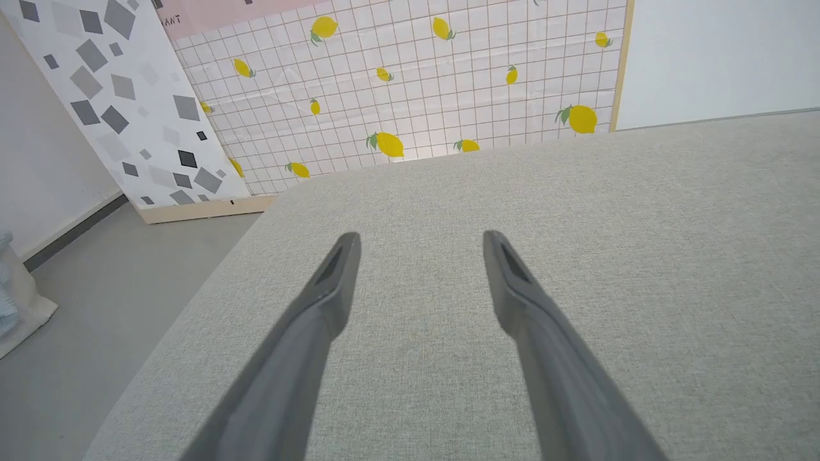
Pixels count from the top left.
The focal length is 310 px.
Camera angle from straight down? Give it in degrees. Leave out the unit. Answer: 50
